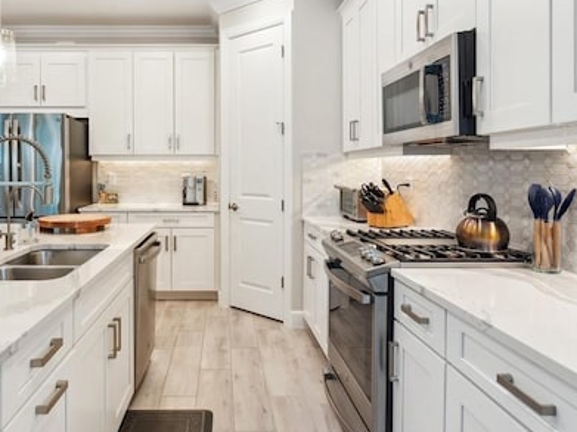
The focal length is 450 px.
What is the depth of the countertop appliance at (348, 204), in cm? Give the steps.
Opposite edges: (348, 186), (355, 222)
Actual span ≈ 26.3 cm
Span in pixels = √((355 - 348)² + (222 - 186)²) = 37 px
Distance = focal length × actual span / span in pixels = 450 × 26.3 / 37 = 319.9 cm
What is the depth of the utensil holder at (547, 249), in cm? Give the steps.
Opposite edges: (547, 221), (547, 272)
Actual span ≈ 17.9 cm
Span in pixels = 272 - 221 = 51 px
Distance = focal length × actual span / span in pixels = 450 × 17.9 / 51 = 157.9 cm
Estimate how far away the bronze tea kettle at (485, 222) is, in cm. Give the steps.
Opposite edges: (482, 193), (482, 251)
Actual span ≈ 24.2 cm
Span in pixels = 251 - 193 = 58 px
Distance = focal length × actual span / span in pixels = 450 × 24.2 / 58 = 187.8 cm
